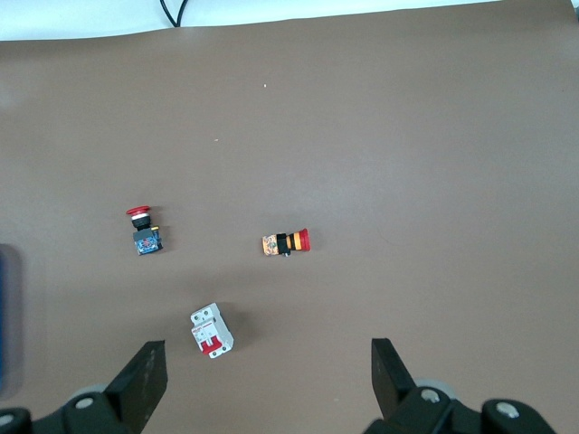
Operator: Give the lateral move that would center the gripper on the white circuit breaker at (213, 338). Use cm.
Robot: 10.5 cm to the left
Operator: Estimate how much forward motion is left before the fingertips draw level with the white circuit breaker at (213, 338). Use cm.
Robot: ~35.5 cm
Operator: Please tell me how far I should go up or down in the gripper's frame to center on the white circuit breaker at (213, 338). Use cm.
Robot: 16.7 cm down
